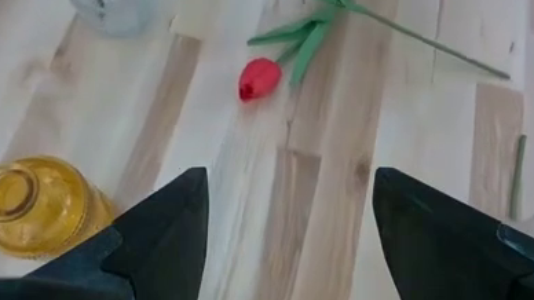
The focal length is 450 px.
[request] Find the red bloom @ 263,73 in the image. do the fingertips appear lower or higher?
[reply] lower
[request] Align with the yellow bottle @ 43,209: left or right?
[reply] left
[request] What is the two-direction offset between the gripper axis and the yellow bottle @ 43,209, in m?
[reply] left: 0.132 m, then down: 0.086 m
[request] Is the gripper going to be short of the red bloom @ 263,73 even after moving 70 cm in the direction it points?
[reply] nope
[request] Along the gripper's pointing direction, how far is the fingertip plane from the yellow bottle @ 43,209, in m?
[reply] around 0.127 m
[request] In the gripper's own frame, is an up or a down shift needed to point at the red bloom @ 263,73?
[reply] down
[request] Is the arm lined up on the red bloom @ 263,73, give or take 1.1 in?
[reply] nope
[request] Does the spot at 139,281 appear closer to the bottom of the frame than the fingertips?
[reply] yep
